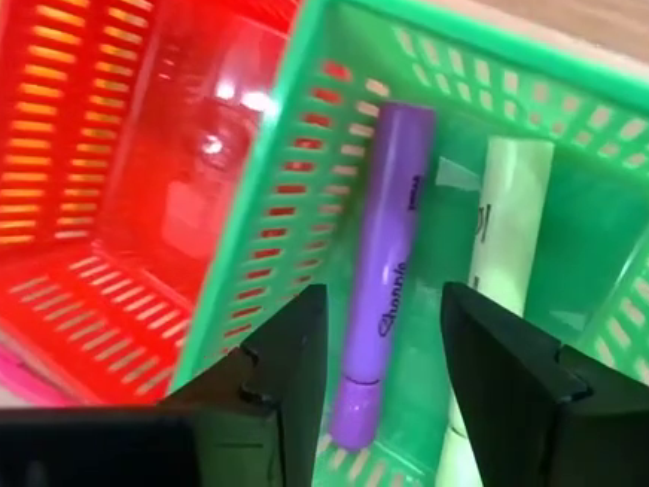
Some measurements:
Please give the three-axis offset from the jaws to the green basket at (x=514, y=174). right 38 mm / up 19 mm / forward 36 mm
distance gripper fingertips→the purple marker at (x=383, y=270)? roughly 45 mm
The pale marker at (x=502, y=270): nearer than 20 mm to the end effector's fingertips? no
